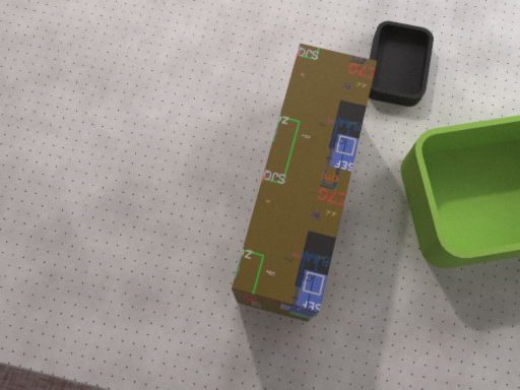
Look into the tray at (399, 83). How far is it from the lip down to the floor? 0.7 inches
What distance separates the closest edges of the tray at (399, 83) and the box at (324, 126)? 1.1 inches
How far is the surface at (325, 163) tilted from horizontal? 0°
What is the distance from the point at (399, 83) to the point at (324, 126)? 7.7 inches
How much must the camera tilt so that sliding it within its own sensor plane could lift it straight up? 73°
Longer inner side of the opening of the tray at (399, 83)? 3.5 inches
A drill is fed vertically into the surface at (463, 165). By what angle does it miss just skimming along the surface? 90°
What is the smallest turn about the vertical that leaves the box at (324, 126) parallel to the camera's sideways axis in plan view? 75°
